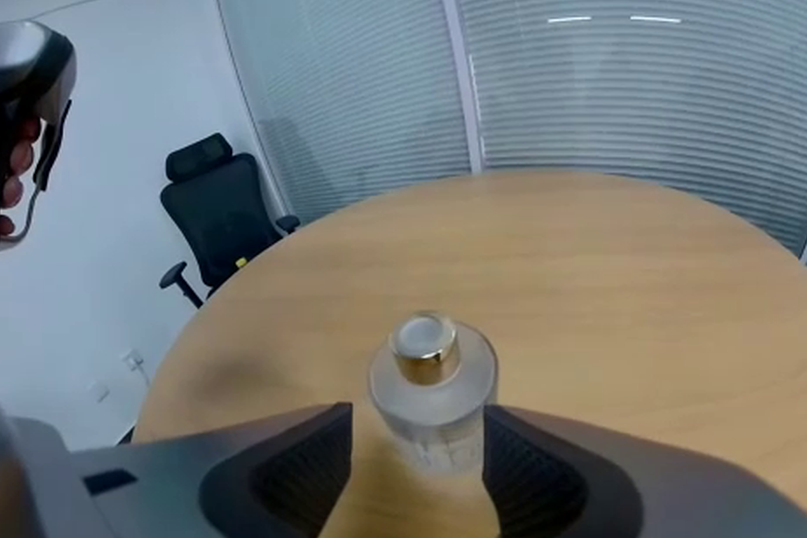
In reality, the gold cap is 0.03 meters wide.
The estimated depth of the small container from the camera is 0.11 meters.
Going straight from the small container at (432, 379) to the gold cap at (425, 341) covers 0.02 meters.
